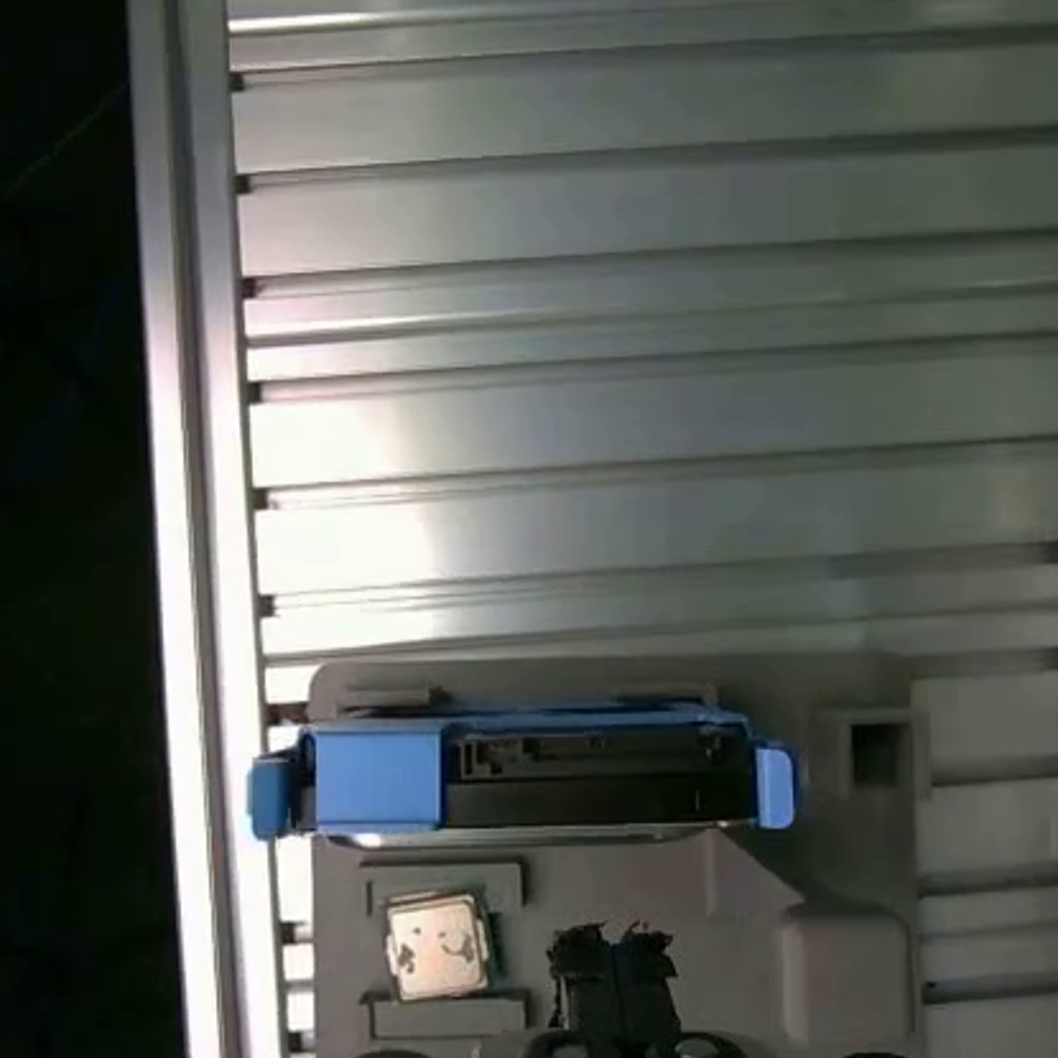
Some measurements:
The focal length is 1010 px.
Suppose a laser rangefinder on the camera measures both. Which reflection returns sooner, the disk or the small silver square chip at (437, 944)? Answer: The disk
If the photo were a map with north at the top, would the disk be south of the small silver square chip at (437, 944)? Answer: No
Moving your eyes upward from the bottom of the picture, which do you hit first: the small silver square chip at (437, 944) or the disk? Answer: The small silver square chip
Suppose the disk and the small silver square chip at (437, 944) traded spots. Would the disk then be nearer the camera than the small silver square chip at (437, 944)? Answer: No
